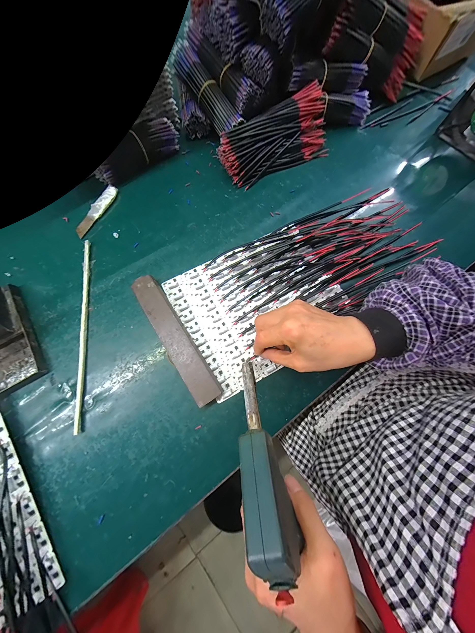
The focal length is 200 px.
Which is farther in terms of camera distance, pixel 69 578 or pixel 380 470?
pixel 69 578

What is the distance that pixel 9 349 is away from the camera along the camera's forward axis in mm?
287

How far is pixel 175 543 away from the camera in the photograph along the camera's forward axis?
0.76 metres

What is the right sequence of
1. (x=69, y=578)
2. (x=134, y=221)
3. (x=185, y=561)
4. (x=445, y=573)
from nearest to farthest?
(x=445, y=573)
(x=69, y=578)
(x=134, y=221)
(x=185, y=561)

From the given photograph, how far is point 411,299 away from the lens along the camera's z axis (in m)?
0.22

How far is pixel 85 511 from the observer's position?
0.24 meters

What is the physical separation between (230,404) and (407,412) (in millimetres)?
209

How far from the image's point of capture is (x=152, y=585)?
72.5cm

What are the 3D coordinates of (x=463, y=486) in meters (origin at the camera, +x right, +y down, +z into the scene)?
(0.161, 0.121, 0.145)

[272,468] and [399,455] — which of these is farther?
[399,455]

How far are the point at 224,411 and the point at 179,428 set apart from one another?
0.205ft

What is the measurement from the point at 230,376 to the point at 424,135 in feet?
1.95

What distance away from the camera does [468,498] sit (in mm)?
139

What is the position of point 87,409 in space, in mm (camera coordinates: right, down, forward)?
(-200, 124, 272)

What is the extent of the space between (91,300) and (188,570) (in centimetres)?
109.5

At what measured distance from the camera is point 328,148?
15.32 inches

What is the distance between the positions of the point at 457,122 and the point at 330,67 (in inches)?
10.08

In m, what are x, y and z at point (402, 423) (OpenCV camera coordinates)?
(0.182, 0.118, 0.224)

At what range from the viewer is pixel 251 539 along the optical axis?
0.454ft

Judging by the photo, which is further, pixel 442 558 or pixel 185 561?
pixel 185 561

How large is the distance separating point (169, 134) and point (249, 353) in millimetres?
402

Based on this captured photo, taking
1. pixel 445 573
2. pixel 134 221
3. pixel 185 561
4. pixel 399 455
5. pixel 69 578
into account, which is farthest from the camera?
pixel 185 561

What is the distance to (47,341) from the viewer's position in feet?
0.97
